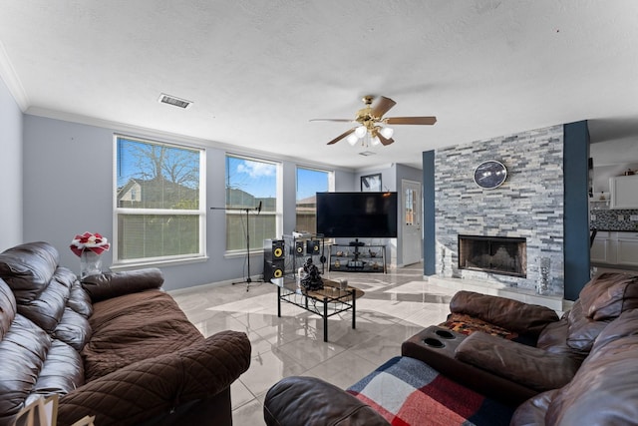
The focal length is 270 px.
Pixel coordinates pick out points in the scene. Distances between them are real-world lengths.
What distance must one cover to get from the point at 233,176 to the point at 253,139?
2.89 ft

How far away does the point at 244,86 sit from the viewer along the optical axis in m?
2.56

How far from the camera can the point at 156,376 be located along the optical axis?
1.00 metres

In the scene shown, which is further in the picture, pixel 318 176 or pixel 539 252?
pixel 318 176

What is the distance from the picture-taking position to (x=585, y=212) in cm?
346

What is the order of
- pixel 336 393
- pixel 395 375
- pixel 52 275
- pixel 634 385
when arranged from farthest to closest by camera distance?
pixel 52 275 > pixel 395 375 > pixel 336 393 > pixel 634 385

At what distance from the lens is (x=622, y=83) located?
2.46m

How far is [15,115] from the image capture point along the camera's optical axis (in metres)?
2.68

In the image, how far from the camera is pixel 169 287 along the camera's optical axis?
4.04 metres

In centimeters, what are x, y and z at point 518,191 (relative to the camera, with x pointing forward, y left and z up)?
(402, -293, 32)

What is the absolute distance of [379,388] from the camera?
1257 mm

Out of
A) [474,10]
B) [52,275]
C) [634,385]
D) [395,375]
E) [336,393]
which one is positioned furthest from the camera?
[52,275]

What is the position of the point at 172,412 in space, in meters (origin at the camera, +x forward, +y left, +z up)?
(1.04, 0.55, -0.76)

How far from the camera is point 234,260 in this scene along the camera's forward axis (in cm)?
476

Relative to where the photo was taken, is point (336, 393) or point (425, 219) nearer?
point (336, 393)

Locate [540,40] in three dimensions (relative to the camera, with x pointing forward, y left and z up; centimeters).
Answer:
(187, -151, 118)

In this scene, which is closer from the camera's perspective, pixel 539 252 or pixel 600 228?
pixel 539 252

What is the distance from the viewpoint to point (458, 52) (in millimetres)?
2020

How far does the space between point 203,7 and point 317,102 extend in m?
1.45

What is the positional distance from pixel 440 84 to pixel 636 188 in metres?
6.46

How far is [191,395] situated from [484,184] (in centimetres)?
466

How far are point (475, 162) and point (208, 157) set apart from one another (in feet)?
14.1

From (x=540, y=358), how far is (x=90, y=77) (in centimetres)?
367
